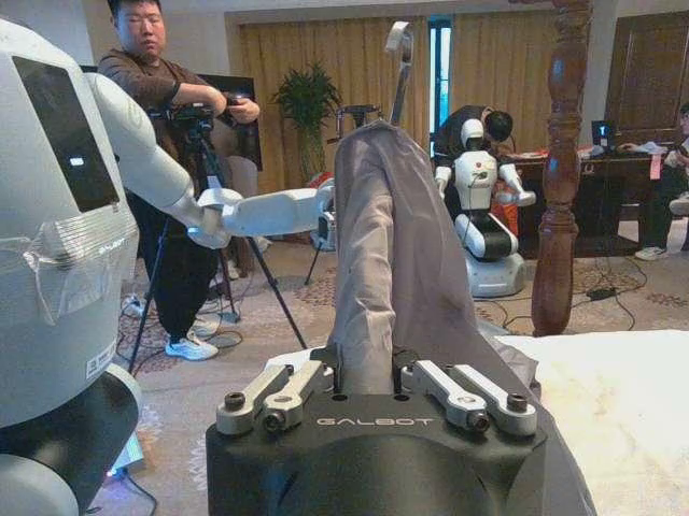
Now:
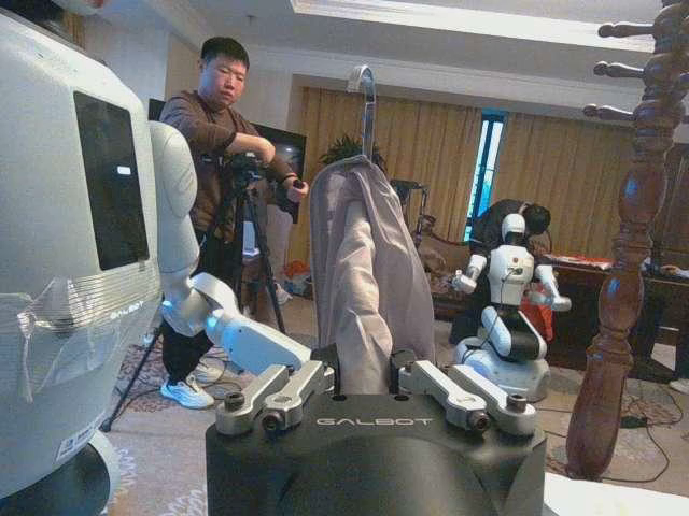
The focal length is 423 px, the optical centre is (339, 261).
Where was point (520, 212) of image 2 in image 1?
[482, 118]
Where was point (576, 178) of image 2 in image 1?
[530, 73]
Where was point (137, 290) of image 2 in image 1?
[116, 228]
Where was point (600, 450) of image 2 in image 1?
[559, 312]
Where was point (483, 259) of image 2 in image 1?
[448, 169]
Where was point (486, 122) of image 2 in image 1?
[433, 29]
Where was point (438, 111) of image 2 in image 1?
[383, 26]
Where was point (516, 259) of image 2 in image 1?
[479, 164]
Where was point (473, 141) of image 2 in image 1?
[423, 52]
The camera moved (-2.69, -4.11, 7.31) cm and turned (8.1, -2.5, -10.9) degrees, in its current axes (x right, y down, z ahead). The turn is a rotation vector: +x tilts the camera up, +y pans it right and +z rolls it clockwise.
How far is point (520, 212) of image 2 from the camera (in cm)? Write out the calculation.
Same point in image 1: (482, 118)
Lens distortion: small
Without the rotation = (482, 118) rotated by (-8.1, 2.5, 10.9) degrees = (516, 210)
Shift in x = 516 - 520 = -4 px, too small to triangulate
Depth ~ 294.1 cm
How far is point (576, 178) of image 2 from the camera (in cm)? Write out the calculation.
Same point in image 1: (530, 73)
Lens distortion: small
Without the rotation = (530, 73) rotated by (-8.1, 2.5, 10.9) degrees = (569, 177)
Shift in x = 569 - 576 = -7 px, too small to triangulate
Depth ~ 476.8 cm
